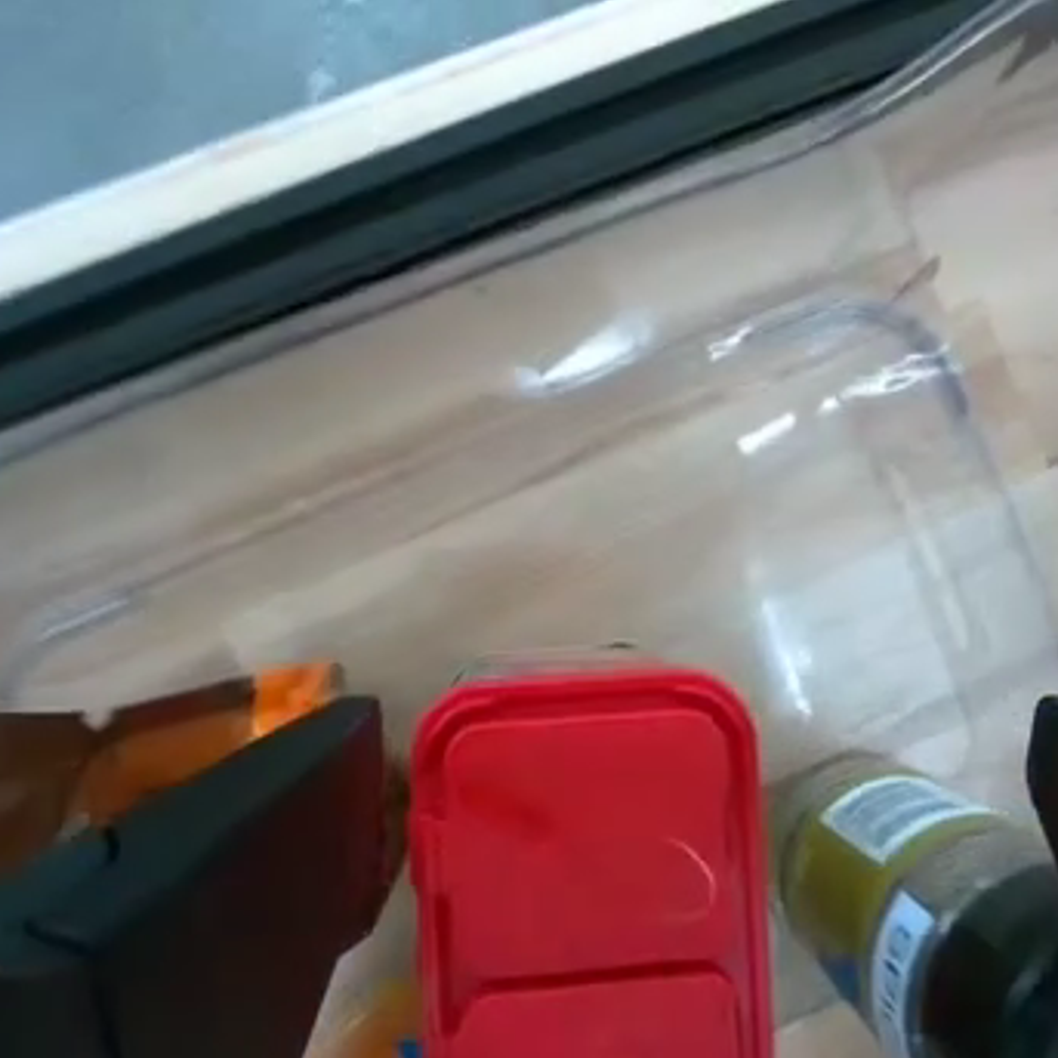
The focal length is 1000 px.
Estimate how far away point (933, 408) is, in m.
0.228
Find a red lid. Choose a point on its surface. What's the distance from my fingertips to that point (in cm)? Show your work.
Where the fingertips would meet: pixel (715, 736), depth: about 11.0 cm
Red lid: pixel (590, 812), depth: about 13.3 cm
Ahead = object depth - fingertip depth = 13.3 - 11.0 = 2.3 cm
Right of the fingertips: about -1.4 cm
Down from the fingertips: about 1.4 cm
Total distance = sqrt(ahead^2 + right^2 + down^2) = sqrt(2.3^2 + (-1.4)^2 + 1.4^2) = 3.0 cm
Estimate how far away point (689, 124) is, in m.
0.213
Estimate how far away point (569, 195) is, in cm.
21.5
